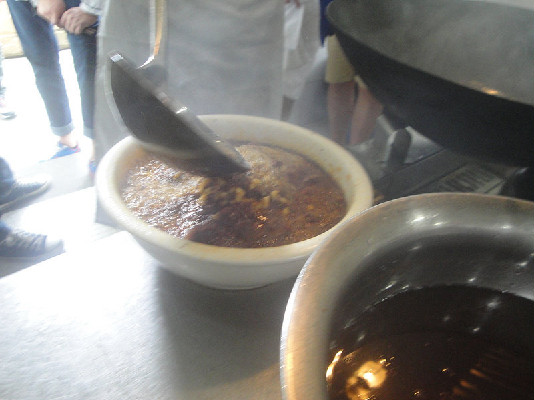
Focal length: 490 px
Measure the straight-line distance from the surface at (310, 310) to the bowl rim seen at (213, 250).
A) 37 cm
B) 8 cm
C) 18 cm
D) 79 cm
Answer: C) 18 cm
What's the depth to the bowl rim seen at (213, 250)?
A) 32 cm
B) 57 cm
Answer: B) 57 cm
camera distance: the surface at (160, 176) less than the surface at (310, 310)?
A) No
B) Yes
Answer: A) No
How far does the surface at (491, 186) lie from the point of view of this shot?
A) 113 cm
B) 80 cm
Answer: B) 80 cm
